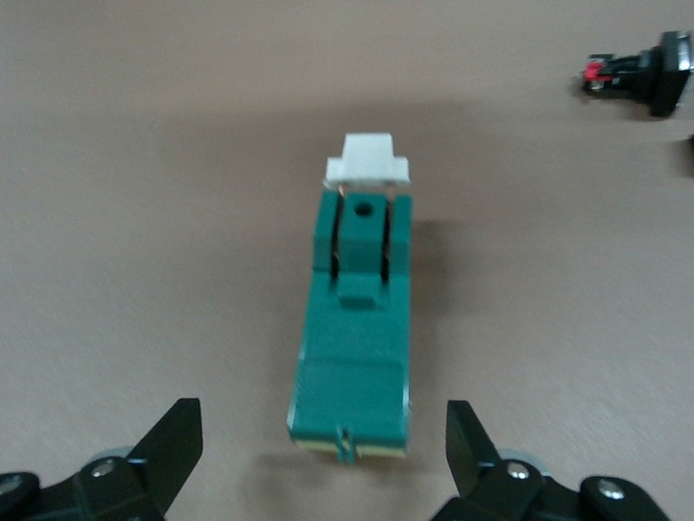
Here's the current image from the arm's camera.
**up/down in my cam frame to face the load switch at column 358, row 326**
up

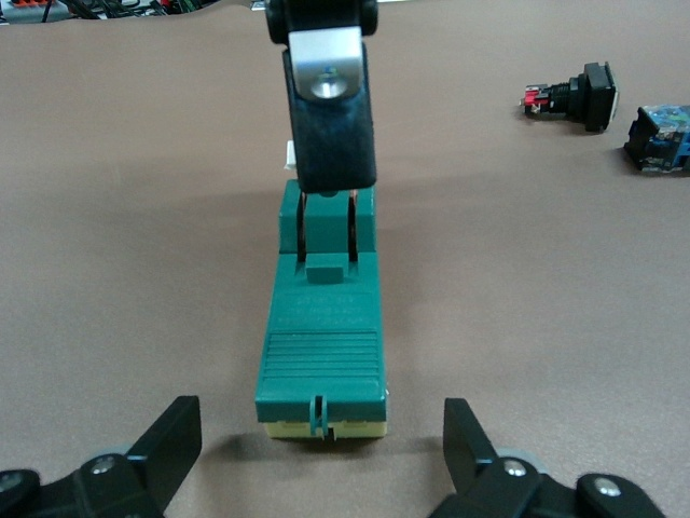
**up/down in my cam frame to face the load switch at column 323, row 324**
up

